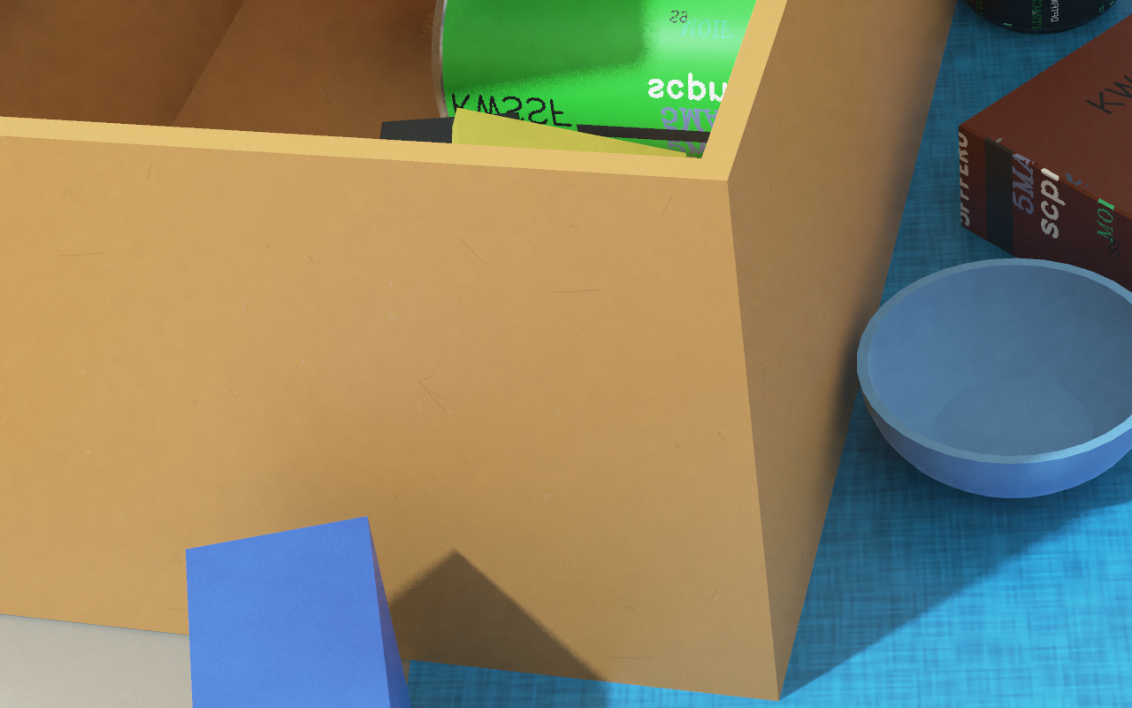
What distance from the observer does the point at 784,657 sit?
0.707 meters

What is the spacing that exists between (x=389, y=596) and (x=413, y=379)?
8.1 cm

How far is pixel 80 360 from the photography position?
26.90 inches

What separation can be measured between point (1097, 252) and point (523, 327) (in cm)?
22.6

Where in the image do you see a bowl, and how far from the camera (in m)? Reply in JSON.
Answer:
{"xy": [1004, 375], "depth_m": 0.780}

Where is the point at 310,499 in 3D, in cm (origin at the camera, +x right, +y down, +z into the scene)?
(-6.5, 3.7, 69.7)

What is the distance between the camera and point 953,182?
85.6cm

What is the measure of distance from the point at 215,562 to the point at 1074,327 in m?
0.262

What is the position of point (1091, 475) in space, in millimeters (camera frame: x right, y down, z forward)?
(140, 32, 727)

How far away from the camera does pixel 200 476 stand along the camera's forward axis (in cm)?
70.1

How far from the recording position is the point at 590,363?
64.0 centimetres

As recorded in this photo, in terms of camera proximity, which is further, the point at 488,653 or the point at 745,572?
the point at 488,653

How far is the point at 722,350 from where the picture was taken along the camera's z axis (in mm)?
626

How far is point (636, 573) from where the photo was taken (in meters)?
0.685

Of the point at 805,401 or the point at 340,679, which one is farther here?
the point at 805,401

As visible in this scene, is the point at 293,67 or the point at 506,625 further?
the point at 293,67

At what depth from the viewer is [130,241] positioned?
651mm

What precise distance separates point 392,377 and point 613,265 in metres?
0.072
